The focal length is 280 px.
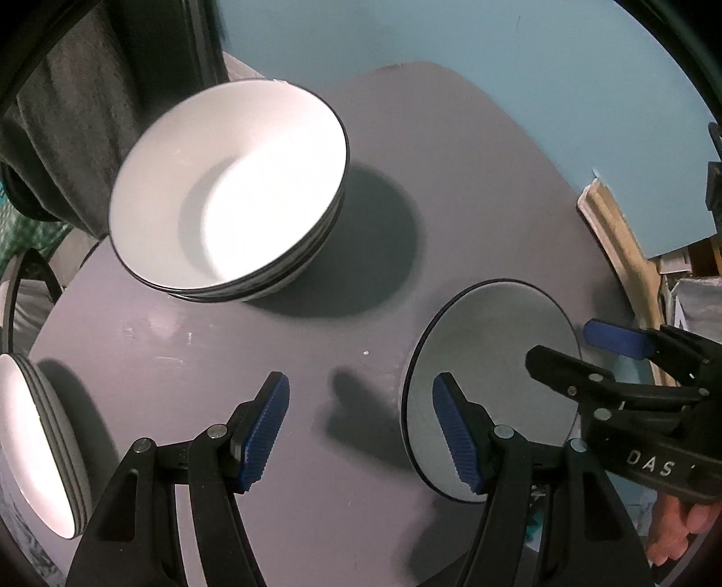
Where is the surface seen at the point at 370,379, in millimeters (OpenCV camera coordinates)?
(6, 43, 154)

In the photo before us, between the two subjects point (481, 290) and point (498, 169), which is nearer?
point (481, 290)

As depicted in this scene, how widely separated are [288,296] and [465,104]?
0.803ft

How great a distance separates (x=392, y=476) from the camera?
0.14 m

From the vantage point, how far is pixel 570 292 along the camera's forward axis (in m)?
0.18

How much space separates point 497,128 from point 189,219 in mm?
270

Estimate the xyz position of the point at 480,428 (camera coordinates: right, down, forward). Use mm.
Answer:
(38, 39, 75)

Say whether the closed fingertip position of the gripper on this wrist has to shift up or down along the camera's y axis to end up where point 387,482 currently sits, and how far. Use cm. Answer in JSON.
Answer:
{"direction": "down", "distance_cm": 7.4}

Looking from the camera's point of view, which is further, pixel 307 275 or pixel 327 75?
pixel 327 75

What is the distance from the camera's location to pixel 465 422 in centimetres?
7.9

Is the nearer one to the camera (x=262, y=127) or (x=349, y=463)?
(x=262, y=127)

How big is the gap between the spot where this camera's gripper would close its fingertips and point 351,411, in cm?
3.2

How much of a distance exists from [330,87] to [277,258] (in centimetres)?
20.5

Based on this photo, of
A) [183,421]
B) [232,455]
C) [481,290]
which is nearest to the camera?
[232,455]

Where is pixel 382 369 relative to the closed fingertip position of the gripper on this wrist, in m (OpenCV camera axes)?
(0.014, 0.002, 0.025)

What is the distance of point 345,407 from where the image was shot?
15.0 cm

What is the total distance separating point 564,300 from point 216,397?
0.852 ft

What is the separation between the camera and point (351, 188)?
17.3 centimetres

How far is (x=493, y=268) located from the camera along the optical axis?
17.5 cm

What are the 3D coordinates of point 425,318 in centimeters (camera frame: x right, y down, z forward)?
(4.0, 0.8, 16.4)

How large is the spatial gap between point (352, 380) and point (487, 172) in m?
0.19

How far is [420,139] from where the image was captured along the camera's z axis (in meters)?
0.19

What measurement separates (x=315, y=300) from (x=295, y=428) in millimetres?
75

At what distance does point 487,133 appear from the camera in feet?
0.66

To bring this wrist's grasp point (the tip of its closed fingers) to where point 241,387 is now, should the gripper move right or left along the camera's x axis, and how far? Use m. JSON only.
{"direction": "left", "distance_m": 0.068}

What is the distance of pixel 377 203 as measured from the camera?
17.3cm

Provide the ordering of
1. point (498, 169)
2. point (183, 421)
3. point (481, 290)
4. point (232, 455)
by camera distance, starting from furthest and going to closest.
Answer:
point (498, 169)
point (183, 421)
point (481, 290)
point (232, 455)
